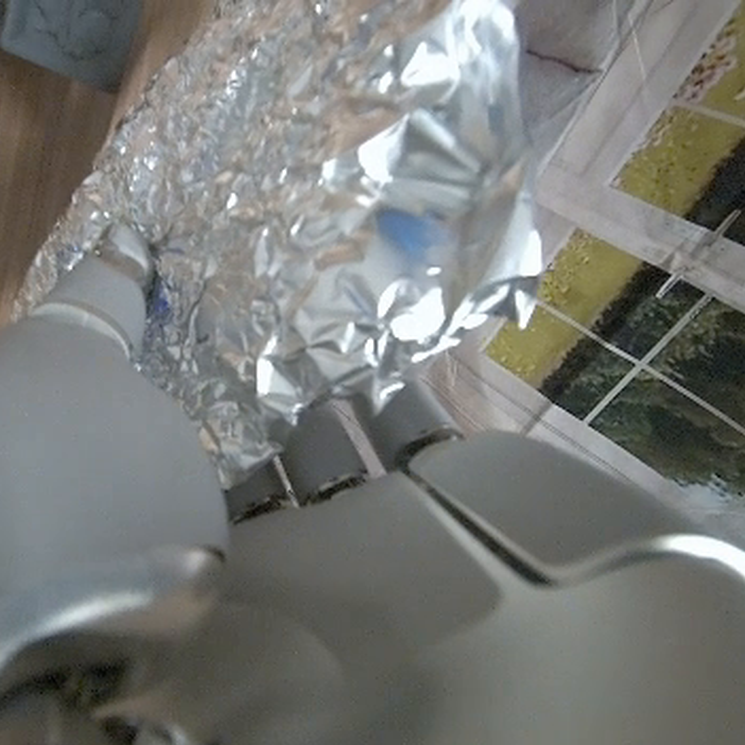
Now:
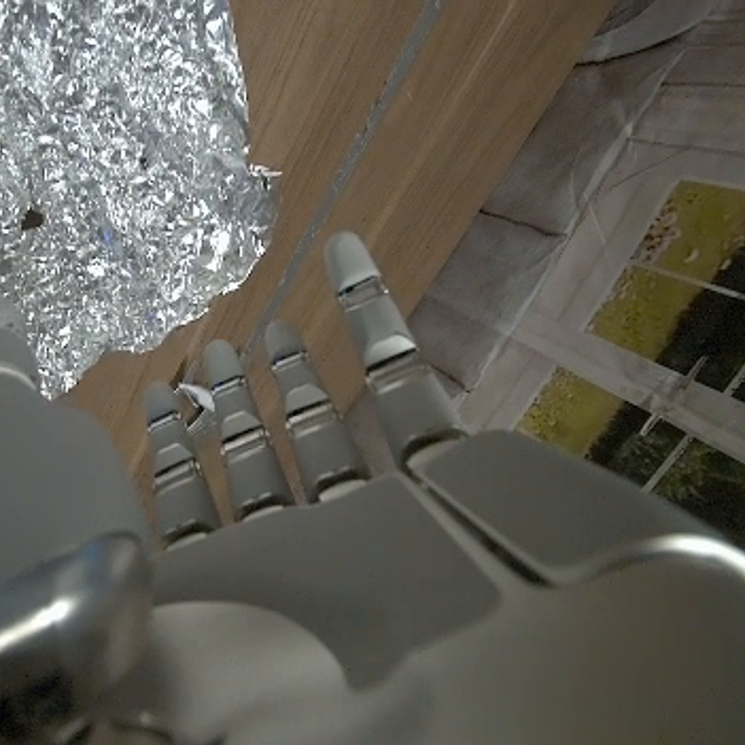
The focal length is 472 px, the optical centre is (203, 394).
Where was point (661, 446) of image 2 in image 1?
[676, 307]
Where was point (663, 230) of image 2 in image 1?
[716, 59]
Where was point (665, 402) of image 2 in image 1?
[687, 261]
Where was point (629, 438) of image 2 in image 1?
[644, 300]
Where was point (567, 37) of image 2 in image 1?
out of view
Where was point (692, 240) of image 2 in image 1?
out of view
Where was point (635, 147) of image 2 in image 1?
out of view
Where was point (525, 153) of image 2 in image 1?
out of view
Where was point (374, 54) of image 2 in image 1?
out of view
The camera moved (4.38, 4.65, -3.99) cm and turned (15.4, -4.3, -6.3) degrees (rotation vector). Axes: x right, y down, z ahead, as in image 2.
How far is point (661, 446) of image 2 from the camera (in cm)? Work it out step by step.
Same point in image 1: (676, 307)
Lens distortion: small, but non-square pixels can throw off triangulation
Depth by eye ≈ 45.7 cm
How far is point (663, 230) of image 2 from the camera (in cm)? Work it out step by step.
Same point in image 1: (716, 59)
Lens distortion: small, but non-square pixels can throw off triangulation
Depth by eye ≈ 46.4 cm
